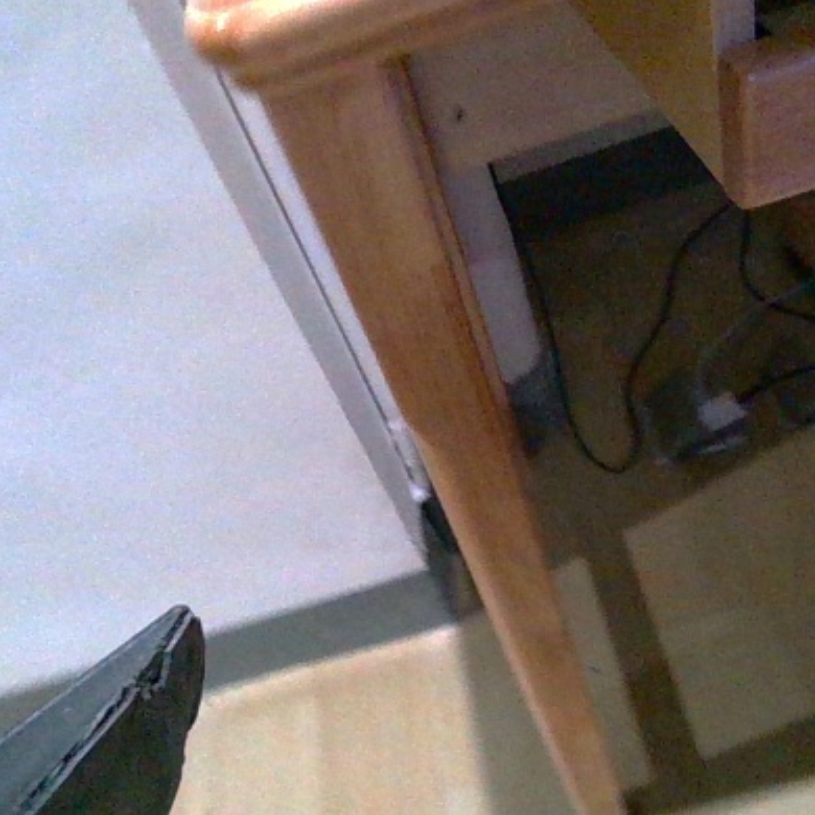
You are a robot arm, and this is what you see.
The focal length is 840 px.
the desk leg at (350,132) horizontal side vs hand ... left
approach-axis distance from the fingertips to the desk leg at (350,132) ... 18.4 cm
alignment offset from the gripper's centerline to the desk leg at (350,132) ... left by 4.1 cm; up by 3.3 cm
